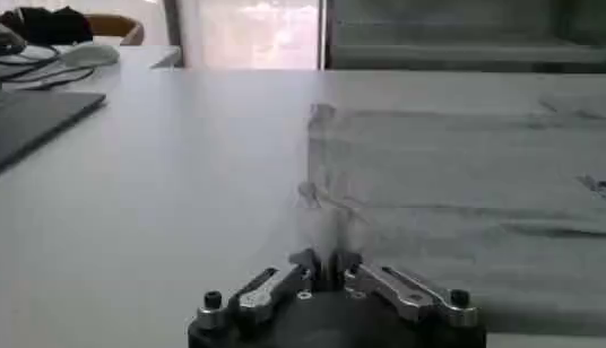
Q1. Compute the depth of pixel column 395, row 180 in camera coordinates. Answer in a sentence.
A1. The camera sees pixel column 395, row 180 at a depth of 32.7 cm.

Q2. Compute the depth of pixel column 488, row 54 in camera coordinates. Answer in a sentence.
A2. The camera sees pixel column 488, row 54 at a depth of 118.3 cm.

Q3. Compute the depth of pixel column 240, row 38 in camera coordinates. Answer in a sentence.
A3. The camera sees pixel column 240, row 38 at a depth of 176.6 cm.

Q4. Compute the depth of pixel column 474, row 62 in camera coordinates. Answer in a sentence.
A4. The camera sees pixel column 474, row 62 at a depth of 147.9 cm.

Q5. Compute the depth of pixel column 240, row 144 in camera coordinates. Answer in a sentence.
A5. The camera sees pixel column 240, row 144 at a depth of 41.7 cm.

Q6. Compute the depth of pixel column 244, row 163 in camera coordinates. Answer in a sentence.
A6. The camera sees pixel column 244, row 163 at a depth of 38.1 cm.

